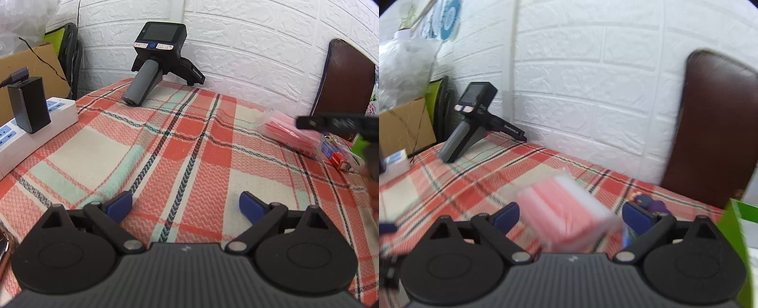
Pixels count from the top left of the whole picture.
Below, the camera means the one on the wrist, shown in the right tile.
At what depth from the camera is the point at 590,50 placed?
10.38 inches

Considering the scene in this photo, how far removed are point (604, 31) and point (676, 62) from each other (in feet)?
0.433

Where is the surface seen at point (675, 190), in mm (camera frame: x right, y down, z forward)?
(177, 44, 272)

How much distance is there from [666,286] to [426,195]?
1.014ft

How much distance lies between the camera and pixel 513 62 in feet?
1.135

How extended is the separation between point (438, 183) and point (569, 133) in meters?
0.268

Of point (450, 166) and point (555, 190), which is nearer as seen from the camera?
point (555, 190)

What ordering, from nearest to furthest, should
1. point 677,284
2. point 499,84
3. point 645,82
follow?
point 677,284 → point 645,82 → point 499,84

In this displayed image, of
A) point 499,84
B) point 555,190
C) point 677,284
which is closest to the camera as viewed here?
point 677,284

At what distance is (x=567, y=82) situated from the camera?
12.28 inches

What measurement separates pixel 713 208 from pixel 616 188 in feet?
0.603

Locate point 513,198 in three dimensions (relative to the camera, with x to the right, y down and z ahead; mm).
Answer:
(-81, 45, 225)

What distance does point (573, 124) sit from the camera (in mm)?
343

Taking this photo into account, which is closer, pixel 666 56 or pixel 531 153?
pixel 666 56

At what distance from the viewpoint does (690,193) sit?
257 mm

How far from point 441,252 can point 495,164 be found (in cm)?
26.1

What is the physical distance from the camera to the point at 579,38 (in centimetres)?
26.2

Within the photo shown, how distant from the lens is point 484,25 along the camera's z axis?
33.9 cm

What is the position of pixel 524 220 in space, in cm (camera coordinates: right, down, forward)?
(-5.9, 6.5, 19.6)

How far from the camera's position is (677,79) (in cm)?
21.8

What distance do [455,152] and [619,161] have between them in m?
0.321

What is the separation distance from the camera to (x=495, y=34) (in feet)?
1.099

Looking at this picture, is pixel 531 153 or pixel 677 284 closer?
pixel 677 284
